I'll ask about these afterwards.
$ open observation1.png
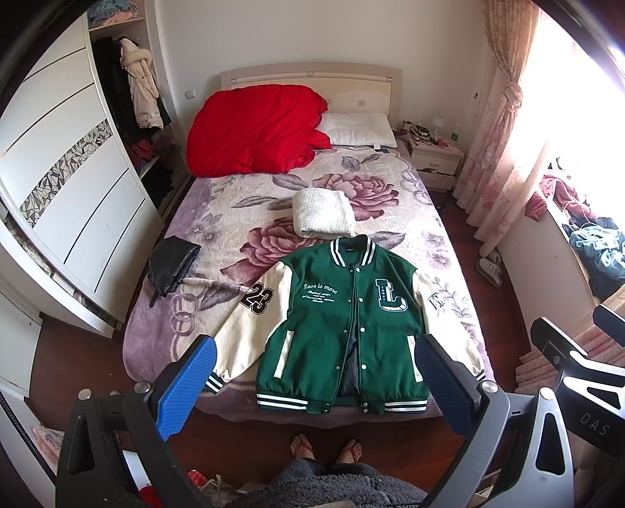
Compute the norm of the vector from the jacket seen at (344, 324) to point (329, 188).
That's roughly 70.1 cm.

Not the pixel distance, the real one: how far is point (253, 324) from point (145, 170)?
That's roughly 173.6 cm.

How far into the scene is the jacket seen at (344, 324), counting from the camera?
Maybe 73.9 cm.

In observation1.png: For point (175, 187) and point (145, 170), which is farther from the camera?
Point (175, 187) is farther.

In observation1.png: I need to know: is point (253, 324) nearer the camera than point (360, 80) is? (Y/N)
Y

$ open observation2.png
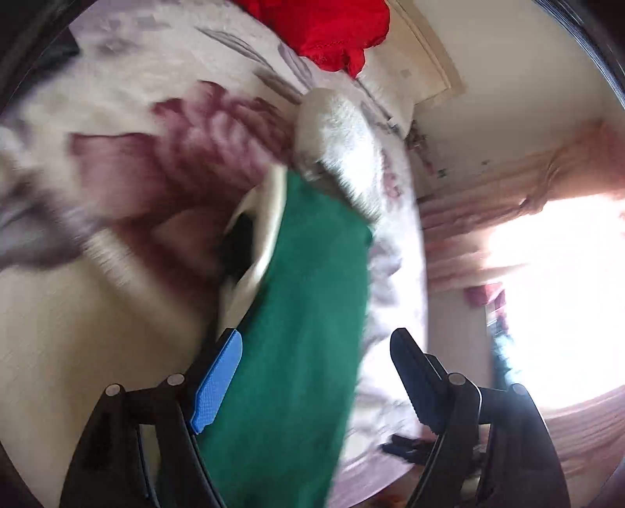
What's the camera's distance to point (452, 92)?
About 109.6 cm.

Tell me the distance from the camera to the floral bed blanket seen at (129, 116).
Close to 19.0 cm.

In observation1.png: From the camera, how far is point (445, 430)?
97.5 cm from the camera.

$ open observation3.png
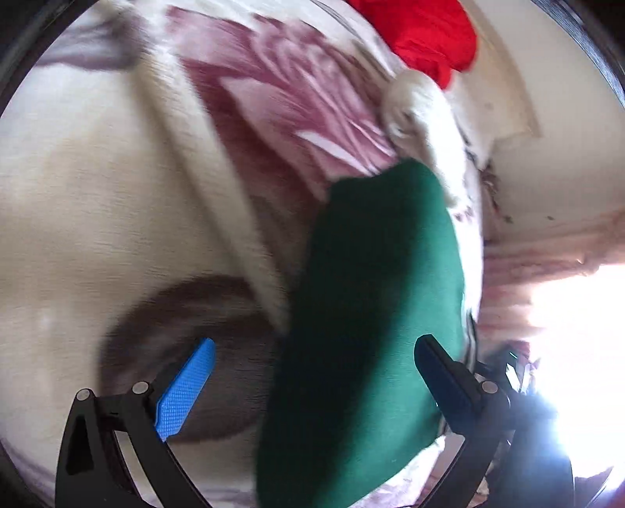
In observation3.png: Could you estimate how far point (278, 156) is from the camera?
Roughly 17.4 cm from the viewpoint.

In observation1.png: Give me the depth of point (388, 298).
I'd estimate 77.9 cm.

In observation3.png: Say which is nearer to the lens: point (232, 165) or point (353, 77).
Point (232, 165) sits closer.

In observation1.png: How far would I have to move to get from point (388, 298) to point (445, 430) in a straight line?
Looks like 98.6 cm.

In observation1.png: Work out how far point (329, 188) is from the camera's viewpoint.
Close to 115.1 cm.

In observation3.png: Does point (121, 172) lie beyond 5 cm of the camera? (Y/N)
Y

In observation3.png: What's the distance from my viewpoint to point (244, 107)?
The camera is 15.5 cm from point (244, 107).

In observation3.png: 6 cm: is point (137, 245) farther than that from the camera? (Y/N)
Y

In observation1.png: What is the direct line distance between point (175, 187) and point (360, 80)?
196.0 cm

